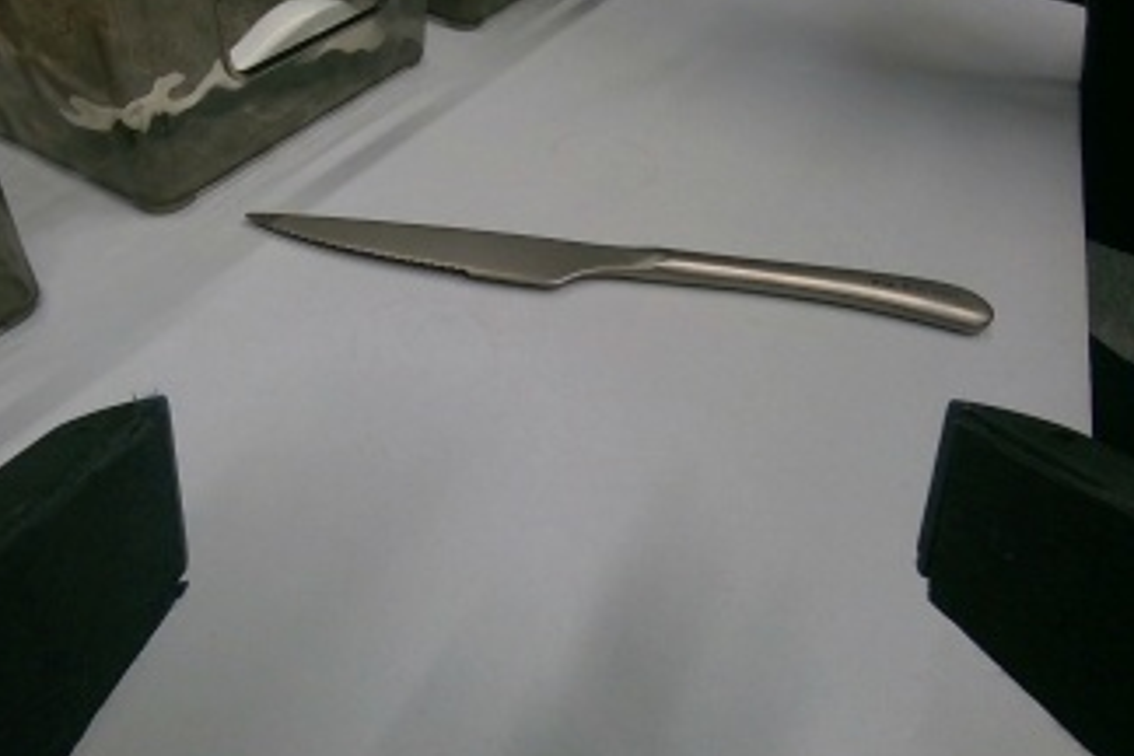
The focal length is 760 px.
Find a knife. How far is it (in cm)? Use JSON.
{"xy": [617, 267], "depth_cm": 23.3}
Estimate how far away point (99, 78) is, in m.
0.20
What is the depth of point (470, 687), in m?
0.15
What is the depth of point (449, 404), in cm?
19.5
